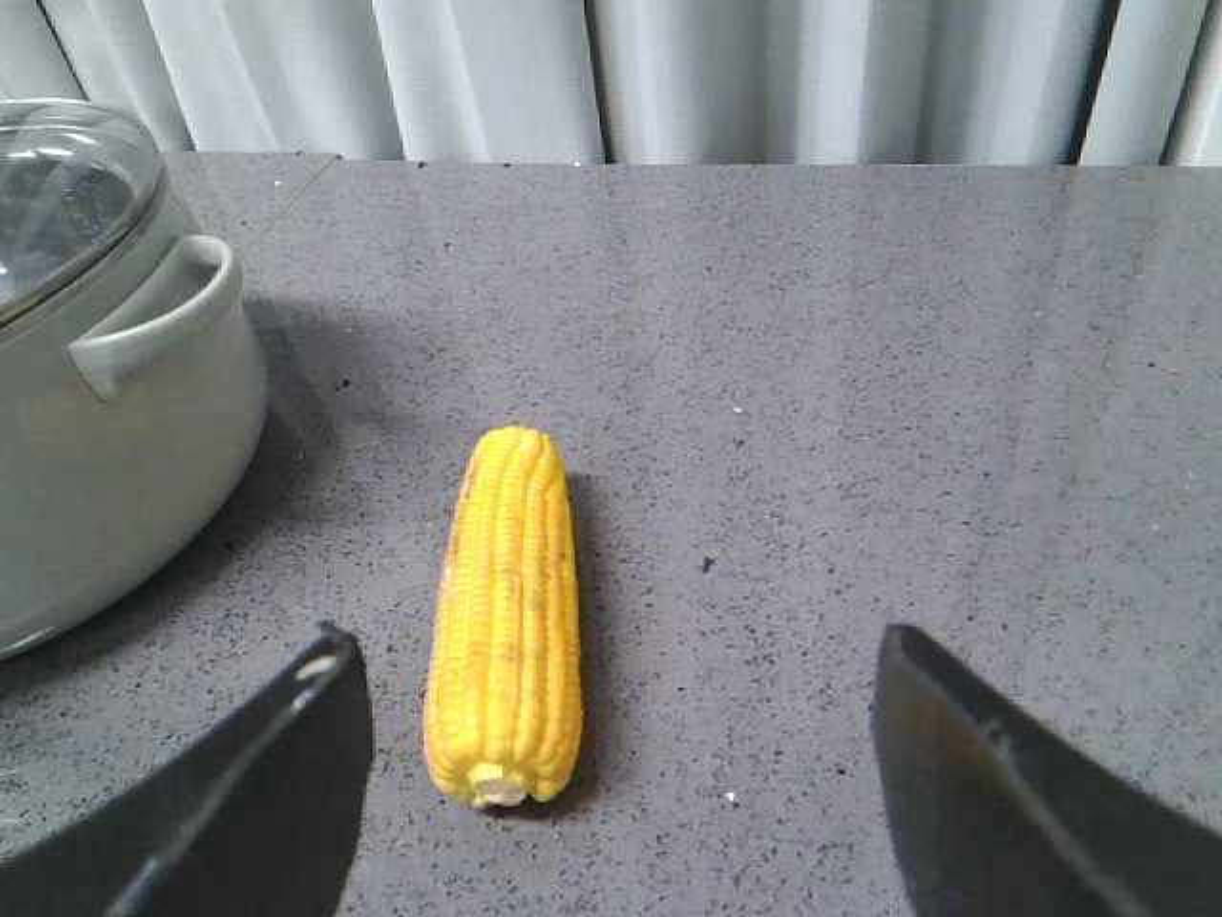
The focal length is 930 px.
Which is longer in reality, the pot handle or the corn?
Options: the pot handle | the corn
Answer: the corn
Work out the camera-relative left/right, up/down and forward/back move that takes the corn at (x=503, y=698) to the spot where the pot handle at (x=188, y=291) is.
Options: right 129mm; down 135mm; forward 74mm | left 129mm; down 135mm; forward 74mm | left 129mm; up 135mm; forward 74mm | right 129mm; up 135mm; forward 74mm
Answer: left 129mm; up 135mm; forward 74mm
